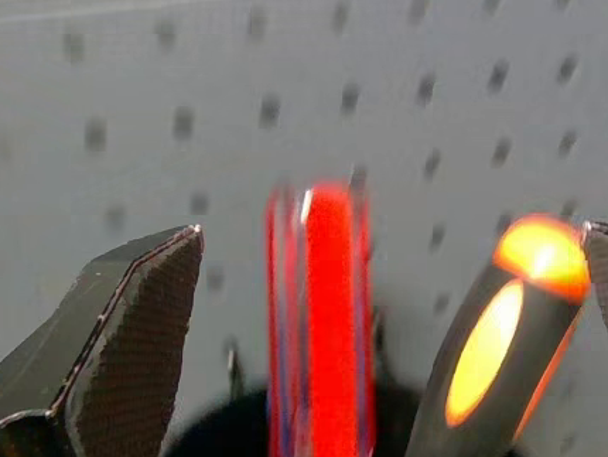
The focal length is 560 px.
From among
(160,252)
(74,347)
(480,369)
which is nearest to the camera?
(74,347)

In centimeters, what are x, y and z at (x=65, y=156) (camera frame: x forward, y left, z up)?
(16.0, 6.7, 2.1)

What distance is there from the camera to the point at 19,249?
16.5 centimetres

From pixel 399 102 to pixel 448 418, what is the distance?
9.3 cm

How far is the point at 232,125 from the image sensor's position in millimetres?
163

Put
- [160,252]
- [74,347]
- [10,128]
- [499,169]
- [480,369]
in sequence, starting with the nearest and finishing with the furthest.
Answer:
1. [74,347]
2. [160,252]
3. [480,369]
4. [10,128]
5. [499,169]

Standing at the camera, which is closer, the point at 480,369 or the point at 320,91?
the point at 480,369

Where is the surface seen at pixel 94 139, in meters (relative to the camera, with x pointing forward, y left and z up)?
(0.159, 0.059, 0.025)

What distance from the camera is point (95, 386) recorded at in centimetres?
6.7

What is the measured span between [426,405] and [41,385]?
0.299 feet

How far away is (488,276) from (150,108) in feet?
0.336

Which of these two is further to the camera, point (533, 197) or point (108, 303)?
point (533, 197)

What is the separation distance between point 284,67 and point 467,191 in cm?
7.2

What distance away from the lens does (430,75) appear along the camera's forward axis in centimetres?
16.7

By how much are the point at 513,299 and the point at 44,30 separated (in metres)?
0.135

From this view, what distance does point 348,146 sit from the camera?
0.559ft

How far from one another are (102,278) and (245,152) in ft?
0.303

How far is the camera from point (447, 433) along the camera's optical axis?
125 millimetres

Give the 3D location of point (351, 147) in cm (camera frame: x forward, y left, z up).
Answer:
(17.1, -1.5, 2.5)

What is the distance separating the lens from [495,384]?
0.118 metres

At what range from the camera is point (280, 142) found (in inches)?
6.57

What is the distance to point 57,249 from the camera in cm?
16.7

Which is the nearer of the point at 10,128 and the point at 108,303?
the point at 108,303
